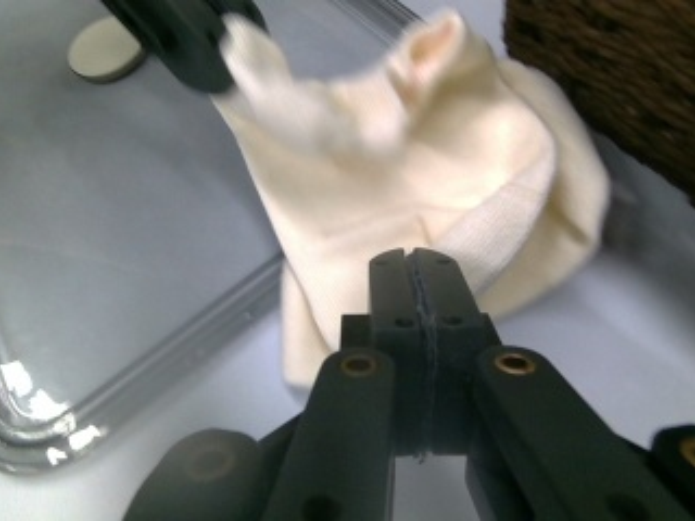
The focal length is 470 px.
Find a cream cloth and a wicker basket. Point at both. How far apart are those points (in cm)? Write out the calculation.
Cream cloth: at (405, 157), depth ≈ 10.9 cm
Wicker basket: at (693, 79), depth ≈ 11.6 cm
Gap in the image plane ≈ 7.5 cm
Depth gap = 11.6 - 10.9 = 0.7 cm
Straight-line distance = sqrt(gap in the image plane^2 + depth gap^2) = sqrt(7.5^2 + 0.7^2) = 7.5 cm
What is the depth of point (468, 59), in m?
0.10
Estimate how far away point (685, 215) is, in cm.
13.7
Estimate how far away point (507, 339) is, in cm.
12.4
